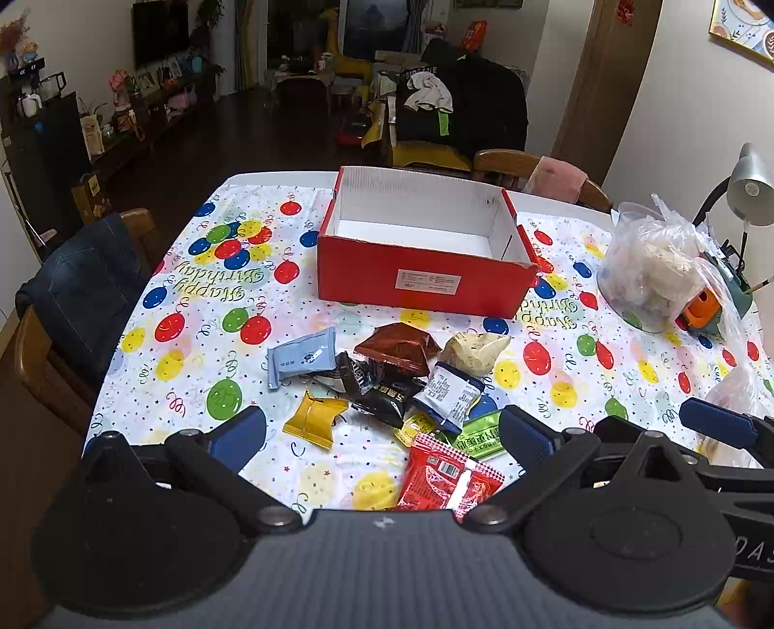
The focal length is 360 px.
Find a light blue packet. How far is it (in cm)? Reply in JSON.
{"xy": [303, 355], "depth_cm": 39.9}
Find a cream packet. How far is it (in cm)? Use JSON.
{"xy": [477, 350], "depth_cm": 39.5}
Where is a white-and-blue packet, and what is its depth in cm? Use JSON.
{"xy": [452, 392], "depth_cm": 38.8}
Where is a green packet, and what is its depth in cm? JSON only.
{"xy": [478, 438], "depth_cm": 36.2}
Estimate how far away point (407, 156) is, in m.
2.08
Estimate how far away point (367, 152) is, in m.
2.49
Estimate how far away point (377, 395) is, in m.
0.37
